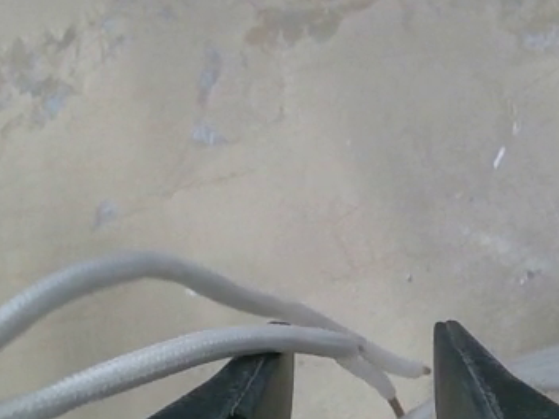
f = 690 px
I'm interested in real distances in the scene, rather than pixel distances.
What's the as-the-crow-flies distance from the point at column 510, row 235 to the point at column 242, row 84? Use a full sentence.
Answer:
A string stretched from the point at column 510, row 235 to the point at column 242, row 84 would measure 6.9 inches.
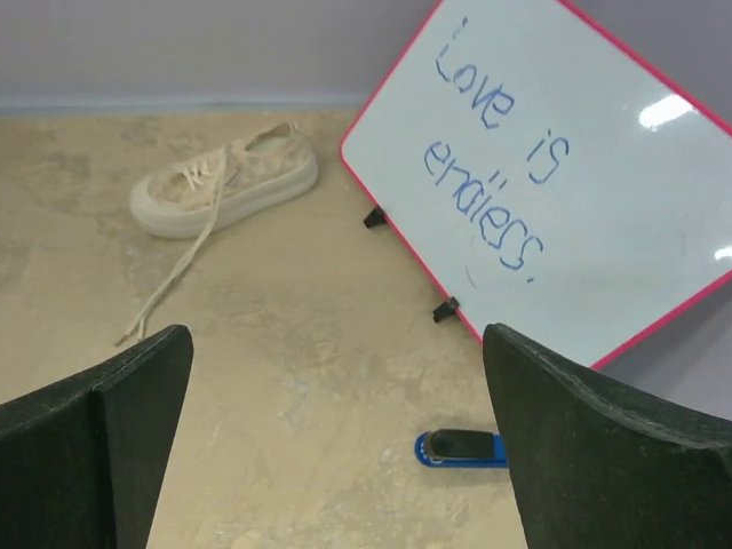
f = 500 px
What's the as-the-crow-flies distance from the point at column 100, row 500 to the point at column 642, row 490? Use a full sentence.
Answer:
A string stretched from the point at column 100, row 500 to the point at column 642, row 490 would measure 3.6 inches.
